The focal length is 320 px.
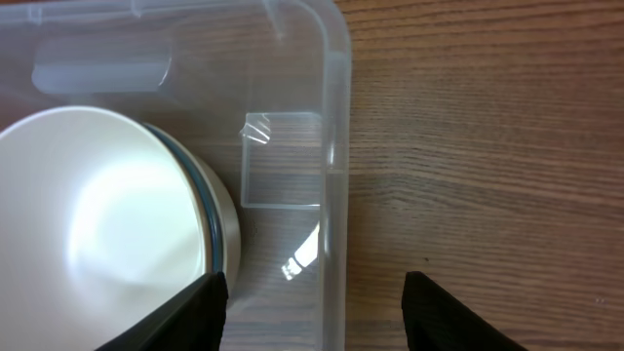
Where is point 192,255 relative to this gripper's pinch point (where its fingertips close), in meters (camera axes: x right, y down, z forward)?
(-0.080, 0.021, 0.122)

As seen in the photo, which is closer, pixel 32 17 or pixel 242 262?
pixel 32 17

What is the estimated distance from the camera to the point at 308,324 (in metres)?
0.24

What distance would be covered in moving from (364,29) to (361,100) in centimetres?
5.8

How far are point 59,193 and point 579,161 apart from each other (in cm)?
35.8

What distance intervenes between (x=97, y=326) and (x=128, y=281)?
3.2 centimetres

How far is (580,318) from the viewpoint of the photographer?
0.696ft

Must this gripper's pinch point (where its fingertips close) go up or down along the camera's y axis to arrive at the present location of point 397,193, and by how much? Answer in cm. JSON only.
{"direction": "up", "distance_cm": 2.0}

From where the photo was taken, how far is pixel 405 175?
0.24m

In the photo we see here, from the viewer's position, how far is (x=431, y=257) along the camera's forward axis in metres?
0.23

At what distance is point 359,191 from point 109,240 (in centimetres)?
18.5

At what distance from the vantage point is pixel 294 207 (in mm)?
250

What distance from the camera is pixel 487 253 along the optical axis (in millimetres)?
225

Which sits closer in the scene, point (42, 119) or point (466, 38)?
point (42, 119)

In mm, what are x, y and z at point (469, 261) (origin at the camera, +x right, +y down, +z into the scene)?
(115, 63, 226)

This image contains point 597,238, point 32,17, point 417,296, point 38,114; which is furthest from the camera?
point 597,238

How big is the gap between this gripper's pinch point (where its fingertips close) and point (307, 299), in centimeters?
16.1

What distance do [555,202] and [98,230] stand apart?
324 millimetres

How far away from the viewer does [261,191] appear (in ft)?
0.84

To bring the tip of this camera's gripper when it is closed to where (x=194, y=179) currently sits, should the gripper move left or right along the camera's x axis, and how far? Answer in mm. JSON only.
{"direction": "left", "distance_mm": 64}

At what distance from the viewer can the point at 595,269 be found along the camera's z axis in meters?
0.21

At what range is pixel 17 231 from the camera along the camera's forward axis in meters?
0.20

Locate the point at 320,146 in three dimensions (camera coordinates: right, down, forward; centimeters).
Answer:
(0.9, -2.2, 25.1)

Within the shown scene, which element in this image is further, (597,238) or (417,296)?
(597,238)

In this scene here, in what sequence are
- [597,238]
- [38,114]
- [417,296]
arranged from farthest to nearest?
[597,238], [38,114], [417,296]

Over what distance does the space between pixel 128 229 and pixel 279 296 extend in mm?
122

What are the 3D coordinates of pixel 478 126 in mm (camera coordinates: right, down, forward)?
(125, -35, 232)
